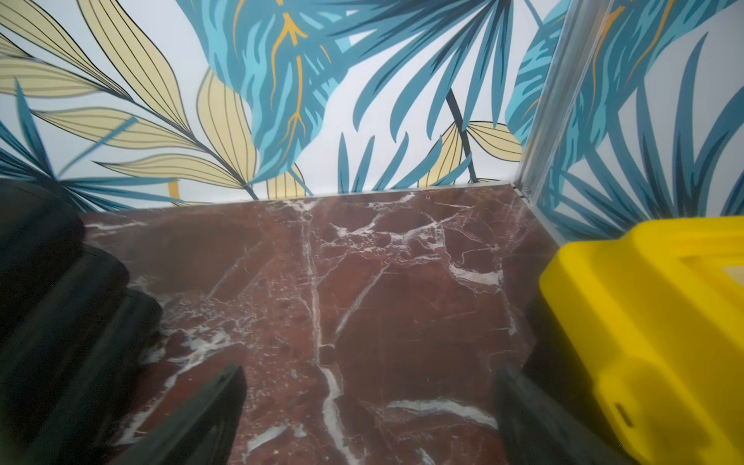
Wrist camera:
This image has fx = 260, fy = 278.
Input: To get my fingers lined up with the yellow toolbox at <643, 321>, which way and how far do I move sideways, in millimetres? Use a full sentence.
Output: To be in line with the yellow toolbox at <643, 321>, the fingertips should slide 118 millimetres to the right.
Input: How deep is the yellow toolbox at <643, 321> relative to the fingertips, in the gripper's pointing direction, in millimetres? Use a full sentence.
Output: The fingertips would draw level with the yellow toolbox at <643, 321> after a forward move of 21 millimetres.
